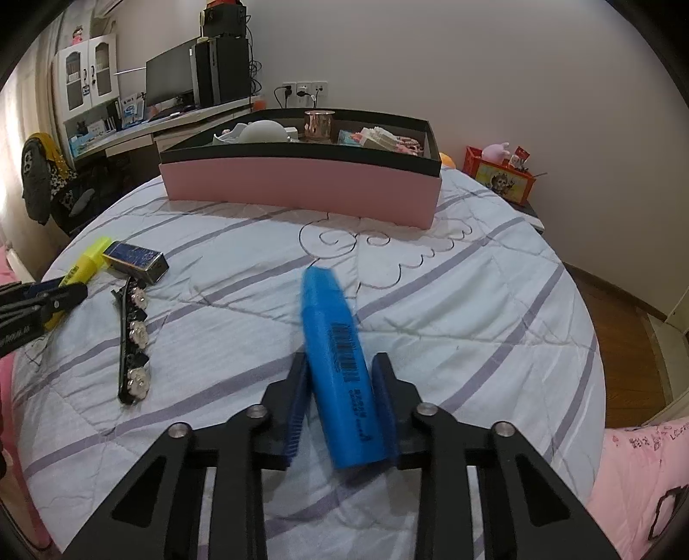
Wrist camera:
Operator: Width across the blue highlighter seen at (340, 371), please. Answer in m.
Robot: Somewhere near 0.022 meters.
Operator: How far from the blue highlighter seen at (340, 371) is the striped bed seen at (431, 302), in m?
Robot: It's about 0.074 meters.
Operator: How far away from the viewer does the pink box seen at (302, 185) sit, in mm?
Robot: I'd estimate 202 millimeters.
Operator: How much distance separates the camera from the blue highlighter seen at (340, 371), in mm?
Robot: The blue highlighter seen at (340, 371) sits about 100 millimeters away.
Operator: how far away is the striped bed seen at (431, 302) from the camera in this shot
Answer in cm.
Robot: 14.6 centimeters from the camera.
